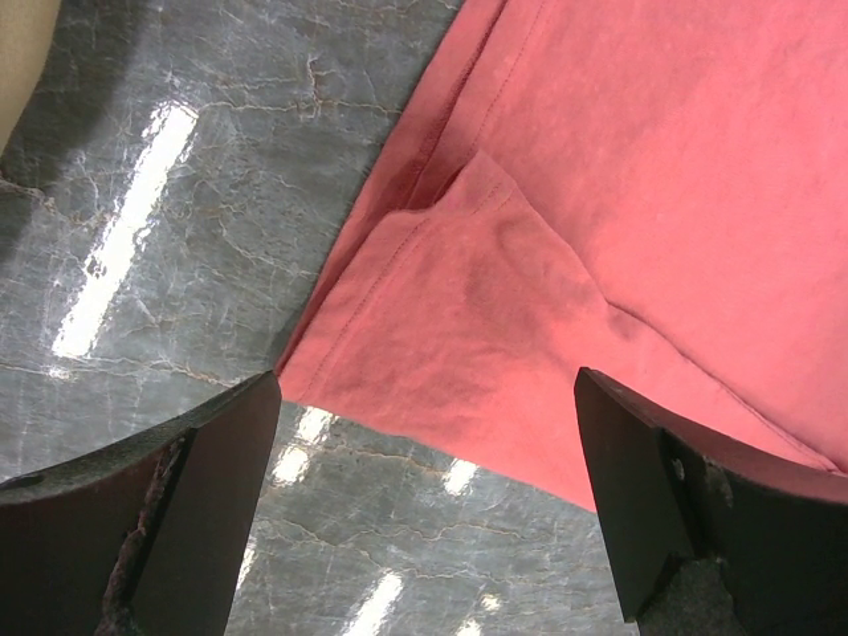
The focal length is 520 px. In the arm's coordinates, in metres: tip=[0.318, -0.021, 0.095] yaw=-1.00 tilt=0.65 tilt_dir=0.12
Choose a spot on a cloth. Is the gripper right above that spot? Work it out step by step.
Cloth: at (604, 188)
Spot straight below the gripper: (367, 307)
Offset right in the image ≈ 0.116 m
Offset up in the image ≈ 0.047 m
Image right, in the arm's axes = (cos(yaw), sin(yaw)) = (cos(-1.00), sin(-1.00)) = (0.540, -0.841)
Image up, in the arm's axes = (-sin(yaw), cos(yaw)) = (0.841, 0.540)
Move = offset right × image right + offset up × image up = 0.116 × (0.540, -0.841) + 0.047 × (0.841, 0.540) = (0.102, -0.072) m
Target = tip + move = (0.318, -0.021) + (0.102, -0.072) = (0.420, -0.093) m
Distance to move = √(0.102² + (-0.072)²) = 0.125 m
Lined up (within 0.02 m)? 0.125 ≥ 0.02, so no
